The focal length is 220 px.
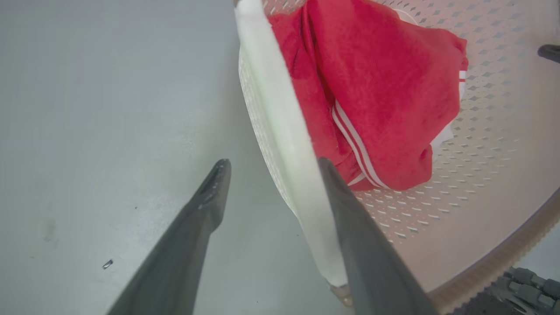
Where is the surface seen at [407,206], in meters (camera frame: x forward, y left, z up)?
(0.198, -0.119, -0.052)

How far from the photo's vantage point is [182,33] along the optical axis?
209mm

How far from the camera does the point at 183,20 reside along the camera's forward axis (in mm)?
212

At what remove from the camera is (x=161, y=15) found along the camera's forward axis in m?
0.207

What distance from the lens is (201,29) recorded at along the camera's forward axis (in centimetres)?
21.3

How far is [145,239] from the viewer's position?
18.7 cm

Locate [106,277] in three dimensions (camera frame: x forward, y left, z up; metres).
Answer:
(0.181, 0.153, -0.112)

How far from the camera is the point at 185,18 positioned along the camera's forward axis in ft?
0.699

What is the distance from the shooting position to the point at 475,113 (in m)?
0.245

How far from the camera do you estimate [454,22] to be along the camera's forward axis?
236 millimetres

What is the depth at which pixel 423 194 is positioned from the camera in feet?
0.675

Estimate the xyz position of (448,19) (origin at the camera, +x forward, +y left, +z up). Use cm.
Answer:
(23.9, -19.6, 15.2)
